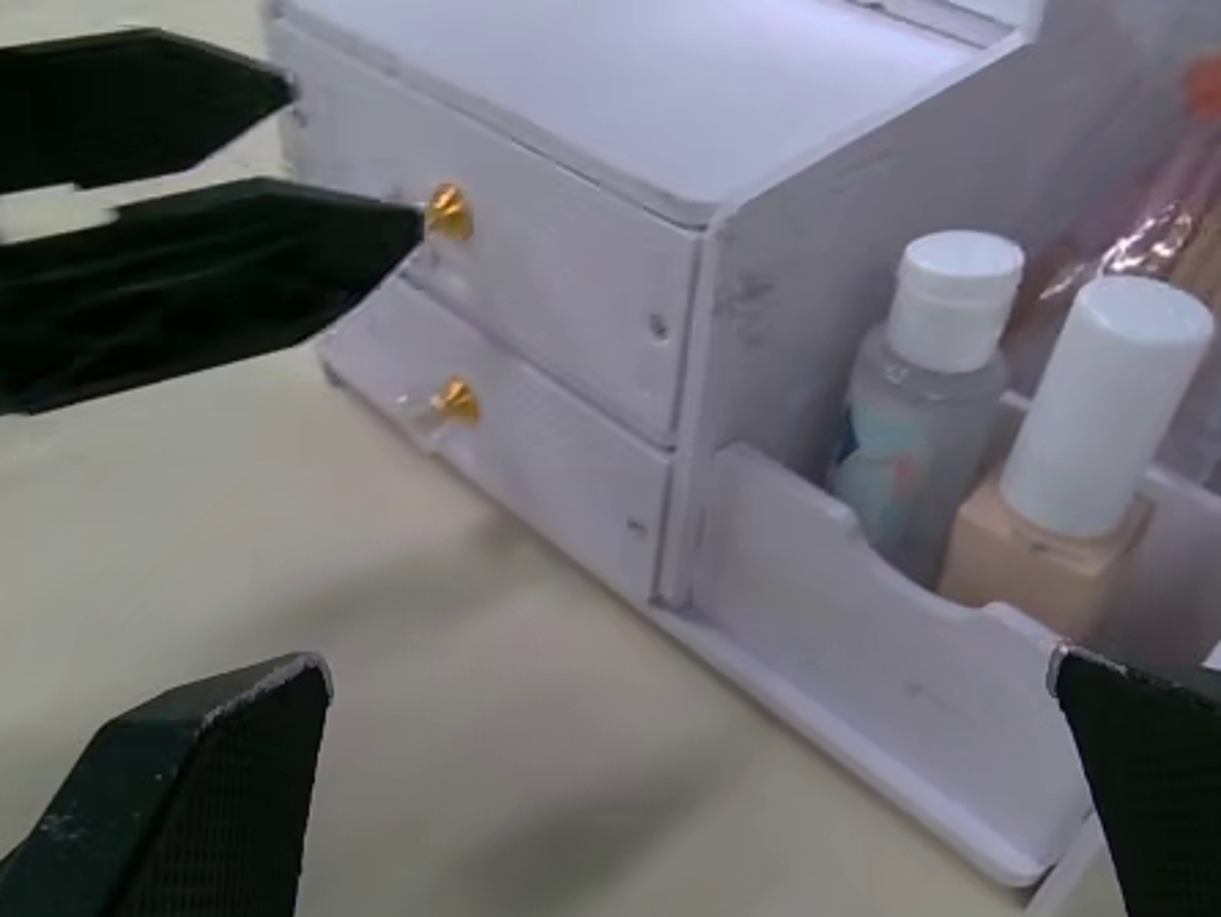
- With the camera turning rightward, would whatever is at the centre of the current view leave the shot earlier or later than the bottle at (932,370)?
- Earlier
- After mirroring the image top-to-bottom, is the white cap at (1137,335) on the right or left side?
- Right
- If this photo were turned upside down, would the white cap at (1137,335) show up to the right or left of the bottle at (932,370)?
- Left
